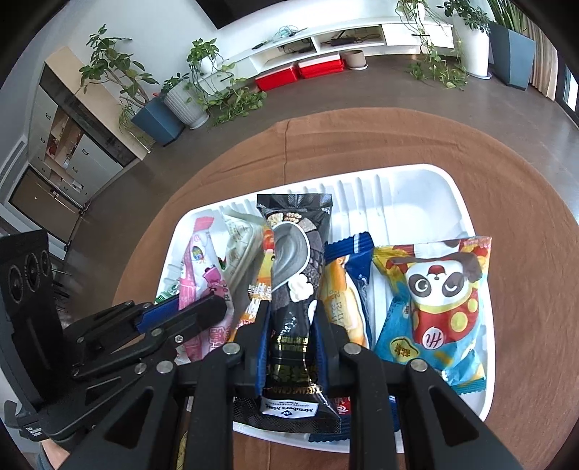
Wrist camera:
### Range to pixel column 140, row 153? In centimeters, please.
approx. 211.2 centimeters

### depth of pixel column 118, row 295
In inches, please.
approx. 11.3 inches

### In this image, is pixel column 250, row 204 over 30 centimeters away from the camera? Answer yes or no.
no

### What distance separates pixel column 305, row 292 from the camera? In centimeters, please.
approx. 10.6 centimeters

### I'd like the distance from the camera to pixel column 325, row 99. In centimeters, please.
approx. 114.0 centimeters

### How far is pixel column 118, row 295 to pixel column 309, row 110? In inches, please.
approx. 52.1 inches

